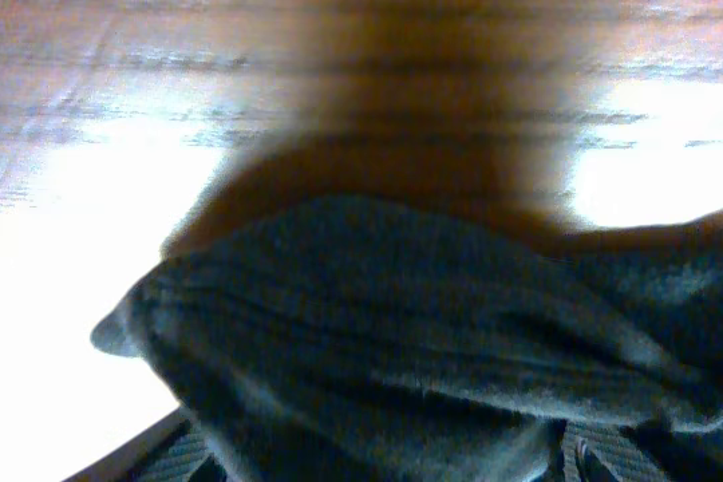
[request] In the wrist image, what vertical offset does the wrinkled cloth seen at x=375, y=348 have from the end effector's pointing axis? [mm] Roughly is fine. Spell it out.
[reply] Up twenty-two millimetres
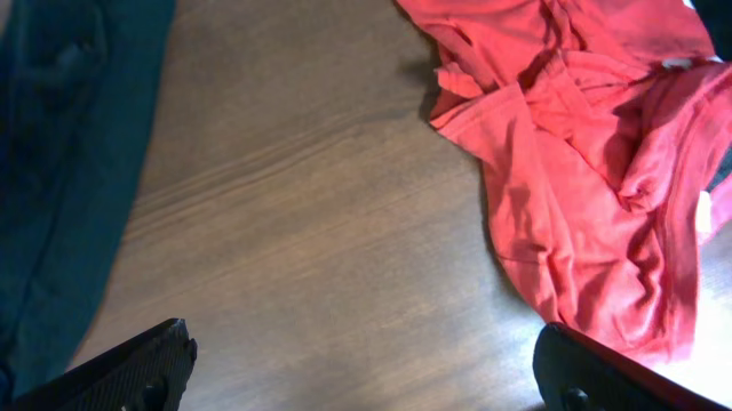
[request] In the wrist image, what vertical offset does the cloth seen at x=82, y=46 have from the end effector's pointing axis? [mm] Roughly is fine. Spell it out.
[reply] Up sixty-three millimetres
